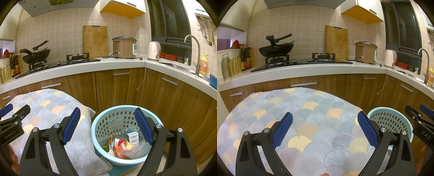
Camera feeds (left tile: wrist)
<question>I need the actual distance from the orange wrapper at pixel (x=119, y=149) to the fan-pattern cloth at pixel (x=57, y=108), not the on-screen one.
(A) 18.1 centimeters
(B) 32.1 centimeters</question>
<answer>(B)</answer>
<question>Distance of the cutting board at pixel (x=95, y=40) from the lens?
(A) 184.4 centimeters
(B) 90.7 centimeters
(C) 374.9 centimeters</question>
<answer>(B)</answer>
<question>From the camera's point of view, is the small white carton at pixel (x=133, y=137) more than 20 centimeters away?
(A) No
(B) Yes</question>
<answer>(B)</answer>
<question>Distance of the light blue perforated trash basket at pixel (x=103, y=122) relative to the white counter at pixel (x=95, y=64)?
(A) 33.8 centimeters
(B) 51.6 centimeters</question>
<answer>(A)</answer>
<question>Could you work out the distance between the small white carton at pixel (x=133, y=137) and the rice cooker at pixel (x=124, y=46)?
(A) 158.1 centimeters
(B) 37.1 centimeters
(C) 76.6 centimeters</question>
<answer>(C)</answer>
<question>What depth would a depth sensor at the camera report for the spot at (x=119, y=62)?
(A) 38.3 centimeters
(B) 55.7 centimeters</question>
<answer>(B)</answer>
